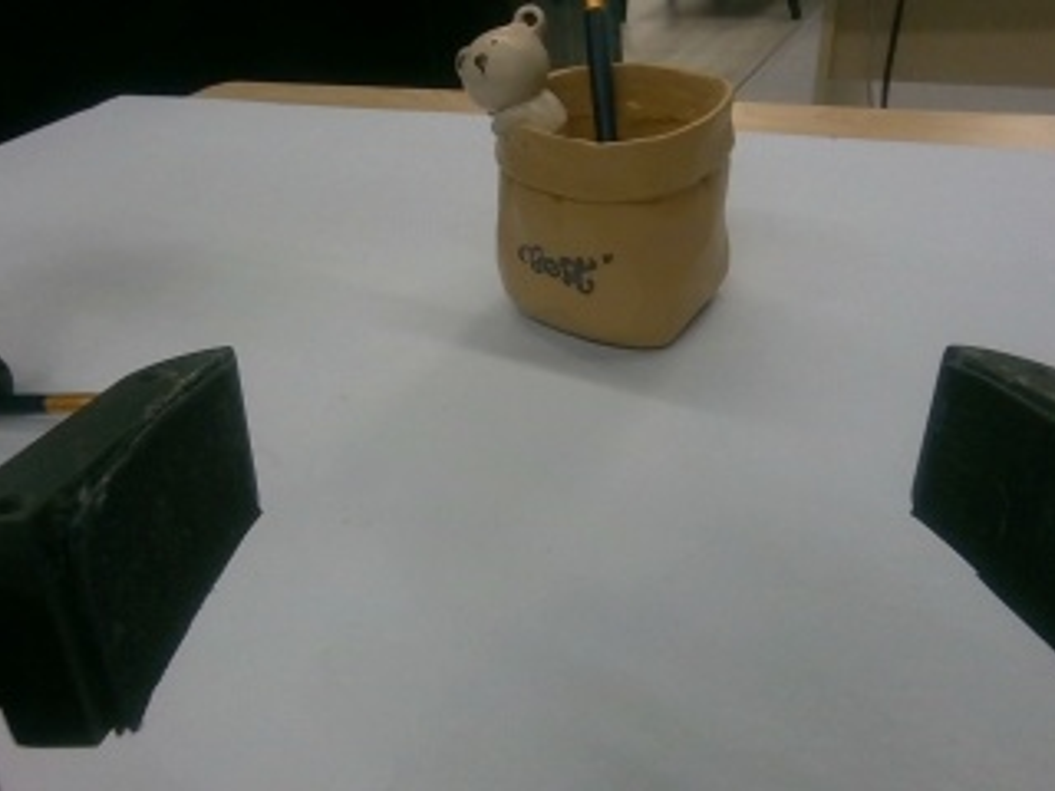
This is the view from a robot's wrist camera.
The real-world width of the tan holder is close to 75 mm.
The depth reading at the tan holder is 219 mm.
